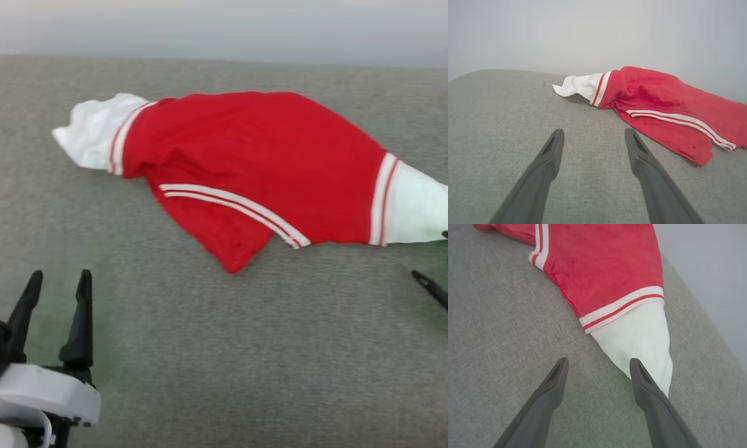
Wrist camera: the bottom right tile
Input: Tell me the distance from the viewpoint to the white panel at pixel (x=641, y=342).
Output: 14 cm.
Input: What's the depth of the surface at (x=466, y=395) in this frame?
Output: 11 cm.
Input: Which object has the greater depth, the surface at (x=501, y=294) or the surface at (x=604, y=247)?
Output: The surface at (x=604, y=247).
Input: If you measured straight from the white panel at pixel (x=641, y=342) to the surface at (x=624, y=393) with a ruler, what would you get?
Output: 5 cm.
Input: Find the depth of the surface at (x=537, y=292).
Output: 15 cm.
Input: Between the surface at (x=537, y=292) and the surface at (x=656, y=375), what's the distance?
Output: 13 cm.
